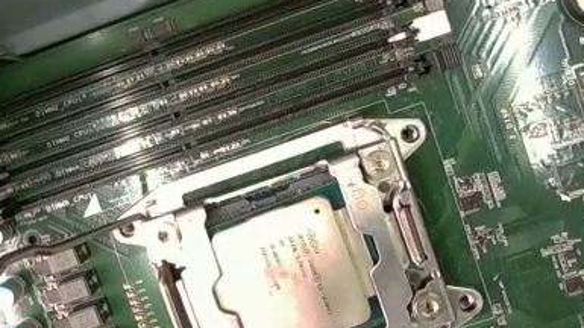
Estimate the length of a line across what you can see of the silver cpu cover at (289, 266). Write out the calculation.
Actual size ≈ 8.3 cm
Opposite edges: (169, 307), (422, 222)
Size in pixels = √((422 − 169)² + (307 − 222)²) = 267 px
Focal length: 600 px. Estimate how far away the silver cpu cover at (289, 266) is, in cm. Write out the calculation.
Distance from the camera = focal length × actual size / size in pixels = 600 × 8.3 / 267 = 18.7 cm
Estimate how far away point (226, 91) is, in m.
0.187
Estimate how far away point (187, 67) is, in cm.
18.7
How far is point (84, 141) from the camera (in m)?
0.192
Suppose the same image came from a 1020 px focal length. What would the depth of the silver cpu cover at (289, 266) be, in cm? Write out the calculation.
Distance from the camera = focal length × actual size / size in pixels = 1020 × 8.3 / 267 = 31.7 cm
